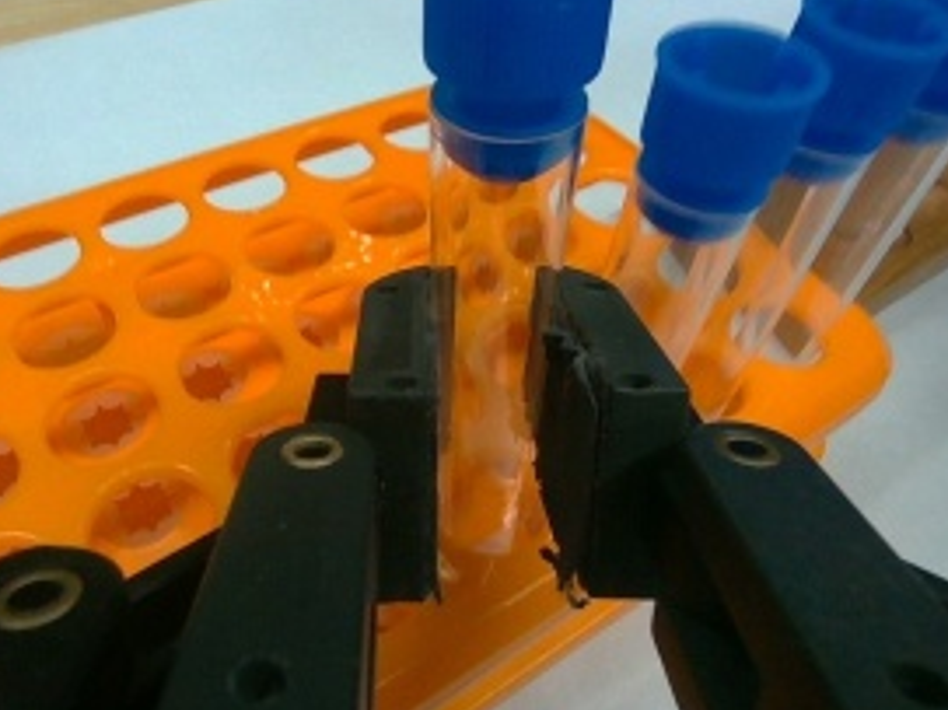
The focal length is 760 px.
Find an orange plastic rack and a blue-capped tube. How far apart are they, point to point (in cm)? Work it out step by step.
Orange plastic rack: at (8, 386), depth ≈ 12.7 cm
Blue-capped tube: at (739, 75), depth ≈ 7.6 cm
Offset in the image plane ≈ 10.7 cm
Depth offset = 12.7 - 7.6 = 5.1 cm
Total distance = √(offset in the image plane² + depth offset²) = √(10.7² + 5.1²) = 11.9 cm
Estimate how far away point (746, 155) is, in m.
0.075
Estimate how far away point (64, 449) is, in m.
0.122
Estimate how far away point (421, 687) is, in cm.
8.5
